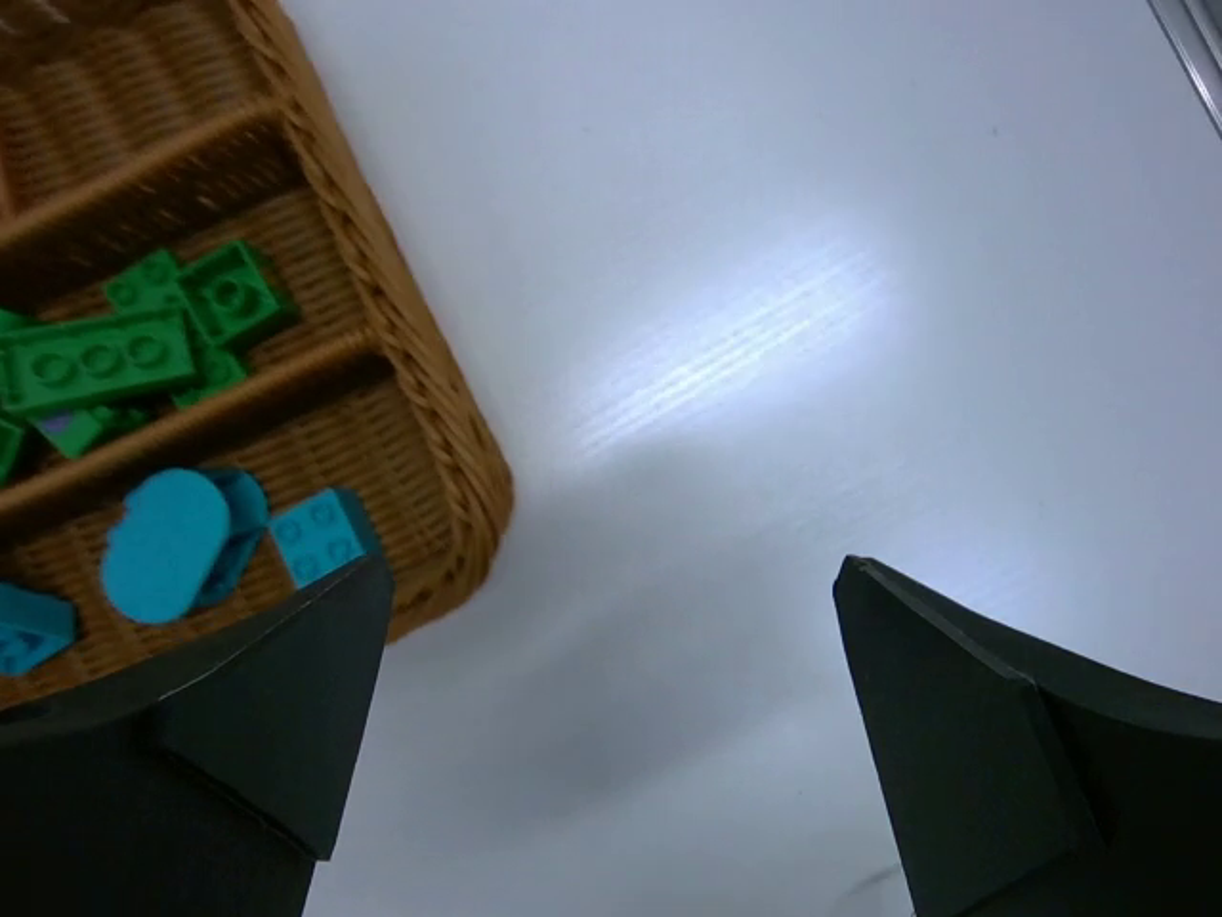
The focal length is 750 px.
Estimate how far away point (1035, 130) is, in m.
0.32
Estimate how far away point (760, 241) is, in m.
0.32
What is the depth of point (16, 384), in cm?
28.0
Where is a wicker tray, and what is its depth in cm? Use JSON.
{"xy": [193, 81], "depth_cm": 31.1}
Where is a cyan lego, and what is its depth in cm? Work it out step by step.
Pixel: (325, 533)
Edge pixels: (282, 553), (365, 514)
Apparent size = sqrt((365 - 282)^2 + (553 - 514)^2) = 92 px
True size: about 3.5 cm
Distance from the camera = focal length * true size / apparent size = 750 * 3.5 / 92 = 28.5 cm
